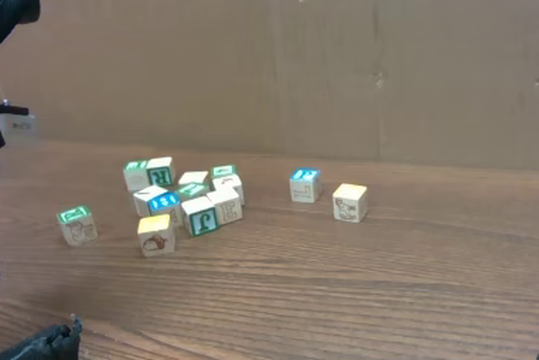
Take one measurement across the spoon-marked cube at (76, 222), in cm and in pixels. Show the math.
True span ≈ 4.0 cm
Edge pixels: (72, 208), (84, 243)
Apparent span = sqrt((84 - 72)^2 + (243 - 208)^2) = 37 px
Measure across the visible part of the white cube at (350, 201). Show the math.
True span ≈ 4.0 cm
Edge pixels: (350, 184), (350, 221)
Apparent span = 221 - 184 = 37 px
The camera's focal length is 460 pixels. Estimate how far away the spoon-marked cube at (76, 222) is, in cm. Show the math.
Depth = focal length * true span / apparent span = 460 * 4.0 / 37 = 49.7 cm
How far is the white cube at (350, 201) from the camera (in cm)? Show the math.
Depth = focal length * true span / apparent span = 460 * 4.0 / 37 = 49.7 cm
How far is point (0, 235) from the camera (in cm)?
53.4
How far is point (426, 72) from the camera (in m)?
0.58
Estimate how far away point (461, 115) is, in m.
0.58
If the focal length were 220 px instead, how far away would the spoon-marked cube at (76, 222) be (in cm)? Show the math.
Depth = focal length * true span / apparent span = 220 * 4.0 / 37 = 23.8 cm
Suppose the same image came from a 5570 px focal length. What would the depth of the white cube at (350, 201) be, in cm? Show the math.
Depth = focal length * true span / apparent span = 5570 * 4.0 / 37 = 602.2 cm
